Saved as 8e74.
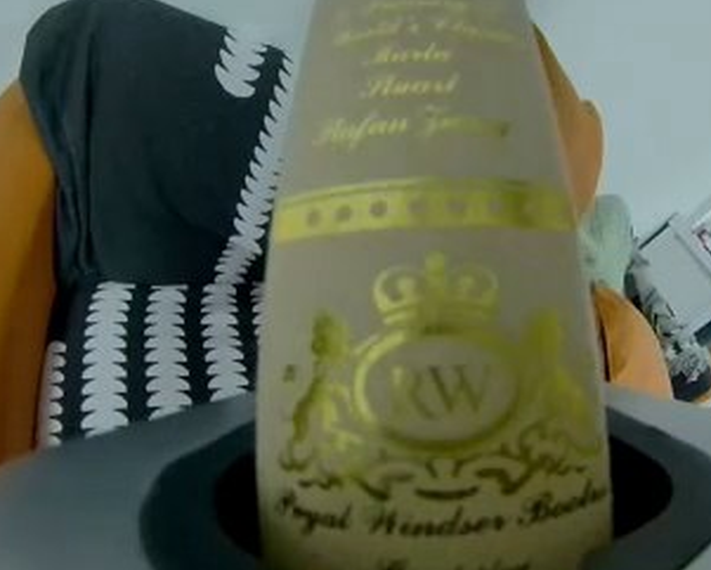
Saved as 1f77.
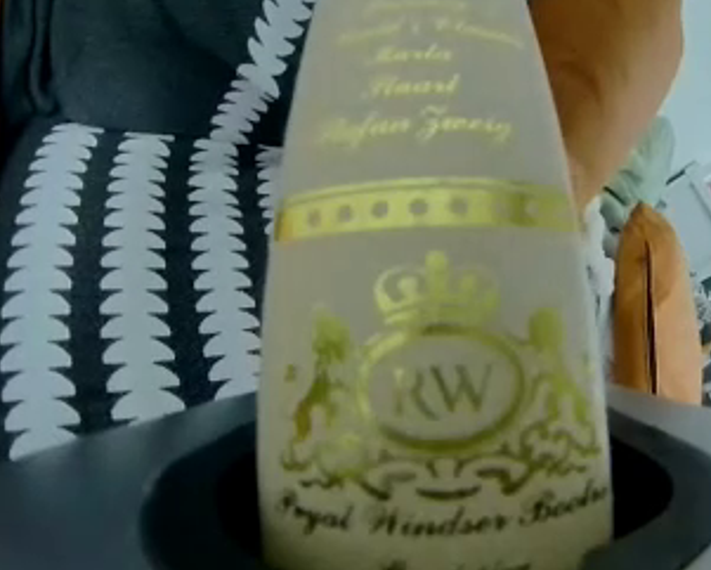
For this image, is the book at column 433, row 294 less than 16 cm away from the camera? yes
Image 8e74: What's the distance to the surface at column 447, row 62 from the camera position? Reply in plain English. I'd say 6.6 cm.
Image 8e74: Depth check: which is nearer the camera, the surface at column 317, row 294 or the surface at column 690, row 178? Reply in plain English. The surface at column 317, row 294 is the nearer one.
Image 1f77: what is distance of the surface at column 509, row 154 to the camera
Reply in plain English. Around 6.9 cm.
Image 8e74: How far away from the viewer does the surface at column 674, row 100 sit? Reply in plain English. Close to 55.0 cm.
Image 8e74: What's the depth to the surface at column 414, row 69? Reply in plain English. 6.7 cm or so.
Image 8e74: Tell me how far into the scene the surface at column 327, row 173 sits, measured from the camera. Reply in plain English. About 7.0 cm.
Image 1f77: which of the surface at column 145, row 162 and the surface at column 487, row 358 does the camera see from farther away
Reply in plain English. Farther: the surface at column 145, row 162
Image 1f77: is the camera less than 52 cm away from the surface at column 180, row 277 yes
